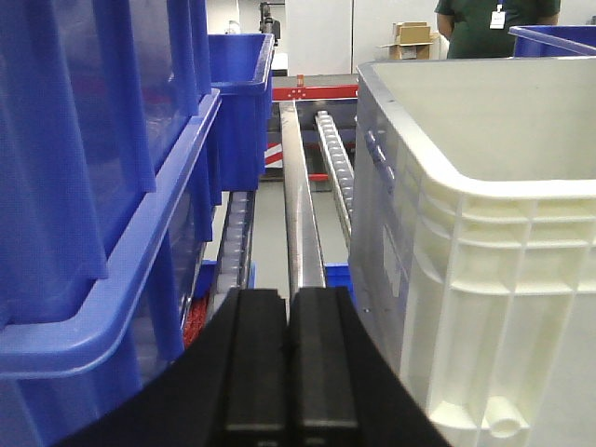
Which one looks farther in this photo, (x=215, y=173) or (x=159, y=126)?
(x=215, y=173)

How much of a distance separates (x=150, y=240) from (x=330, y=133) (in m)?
0.77

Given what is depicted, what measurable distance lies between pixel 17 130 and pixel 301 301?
5.31 inches

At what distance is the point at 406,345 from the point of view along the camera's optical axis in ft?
0.89

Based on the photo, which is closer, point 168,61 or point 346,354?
point 346,354

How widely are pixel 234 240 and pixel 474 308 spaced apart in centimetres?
41.7

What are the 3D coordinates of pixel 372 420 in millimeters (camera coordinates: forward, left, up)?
(71, -13, -33)

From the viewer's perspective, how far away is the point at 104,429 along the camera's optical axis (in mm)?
66

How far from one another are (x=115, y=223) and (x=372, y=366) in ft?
0.71

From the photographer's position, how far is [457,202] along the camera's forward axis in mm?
200

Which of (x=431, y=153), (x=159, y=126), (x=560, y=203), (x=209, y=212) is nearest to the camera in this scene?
(x=560, y=203)

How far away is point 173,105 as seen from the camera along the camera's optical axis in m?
0.43

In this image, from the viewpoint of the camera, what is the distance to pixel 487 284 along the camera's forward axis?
21.7 cm

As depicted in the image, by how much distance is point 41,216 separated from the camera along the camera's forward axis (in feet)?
0.63

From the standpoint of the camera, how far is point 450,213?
8.06 inches

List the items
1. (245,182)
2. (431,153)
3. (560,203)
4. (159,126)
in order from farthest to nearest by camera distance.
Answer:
1. (245,182)
2. (159,126)
3. (431,153)
4. (560,203)

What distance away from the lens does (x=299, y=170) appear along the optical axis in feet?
2.38

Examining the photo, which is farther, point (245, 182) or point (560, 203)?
point (245, 182)

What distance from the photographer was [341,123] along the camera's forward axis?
3.738ft

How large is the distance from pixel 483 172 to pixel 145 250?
36.6 cm

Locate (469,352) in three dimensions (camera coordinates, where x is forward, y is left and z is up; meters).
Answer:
(0.240, -0.095, -0.078)

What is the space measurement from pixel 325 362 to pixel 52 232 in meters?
0.16

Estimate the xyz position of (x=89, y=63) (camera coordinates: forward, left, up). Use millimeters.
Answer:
(239, 101, 71)
